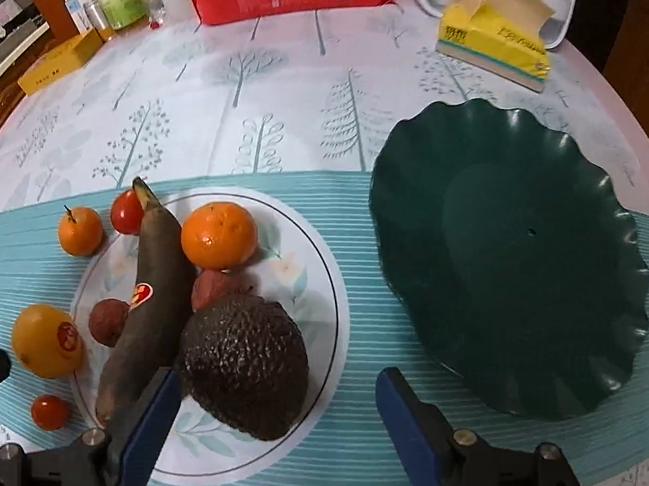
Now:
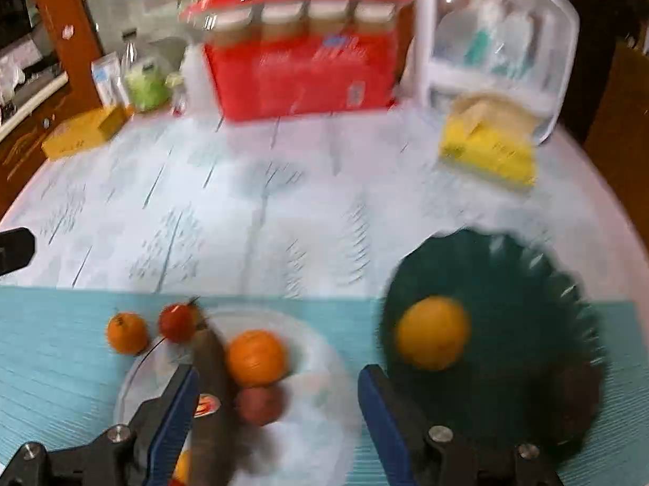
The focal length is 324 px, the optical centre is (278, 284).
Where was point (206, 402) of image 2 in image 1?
[142, 291]
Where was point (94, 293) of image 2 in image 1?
[57, 202]
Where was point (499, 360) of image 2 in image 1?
[525, 250]
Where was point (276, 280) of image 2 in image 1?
[249, 156]
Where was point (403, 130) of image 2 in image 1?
[398, 20]
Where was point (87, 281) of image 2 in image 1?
[51, 192]
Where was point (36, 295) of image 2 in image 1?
[4, 218]
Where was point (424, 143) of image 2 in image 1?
[423, 33]
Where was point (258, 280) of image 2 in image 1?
[228, 158]
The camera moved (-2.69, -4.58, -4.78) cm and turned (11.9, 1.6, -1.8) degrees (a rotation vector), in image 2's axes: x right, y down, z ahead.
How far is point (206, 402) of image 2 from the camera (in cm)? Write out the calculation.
In image 1: (142, 291)
Lens distortion: too large to triangulate
Depth: about 20.7 cm
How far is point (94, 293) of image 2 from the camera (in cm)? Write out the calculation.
In image 1: (57, 202)
Lens distortion: too large to triangulate
Depth: about 32.2 cm
